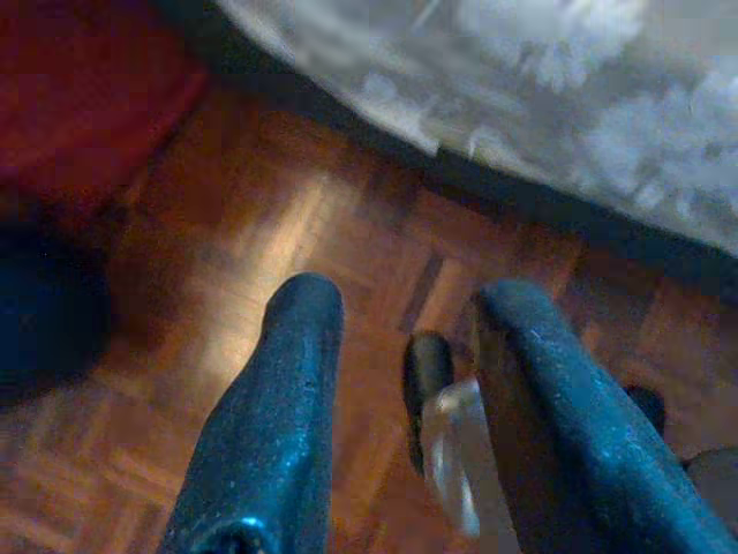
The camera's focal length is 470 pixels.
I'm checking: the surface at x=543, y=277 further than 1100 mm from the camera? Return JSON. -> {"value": false}
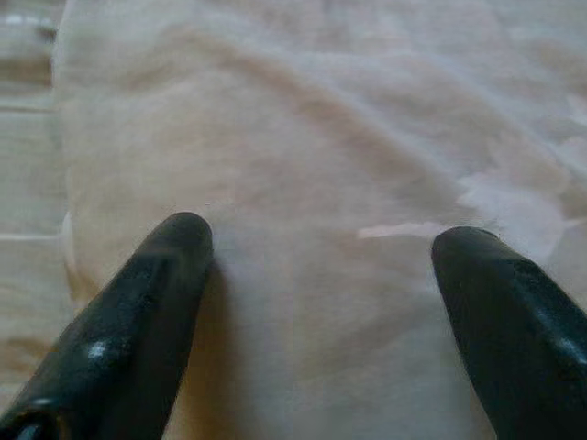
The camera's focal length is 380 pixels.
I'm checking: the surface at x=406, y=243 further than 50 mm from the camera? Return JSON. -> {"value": true}
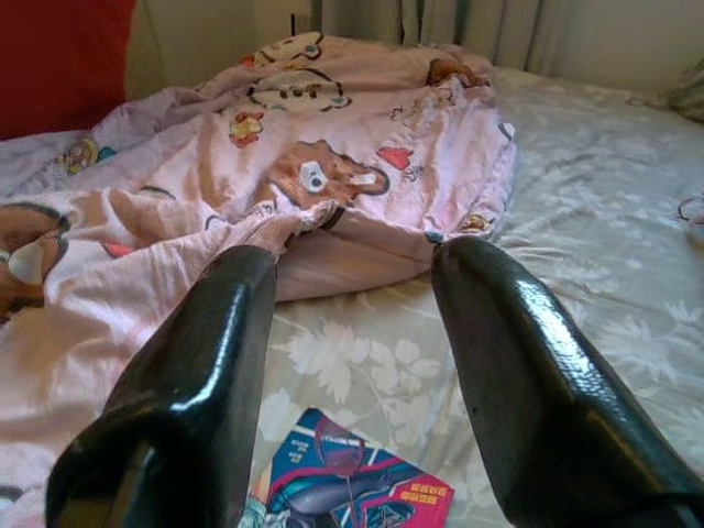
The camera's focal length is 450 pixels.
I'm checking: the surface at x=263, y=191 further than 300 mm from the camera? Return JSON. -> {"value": true}
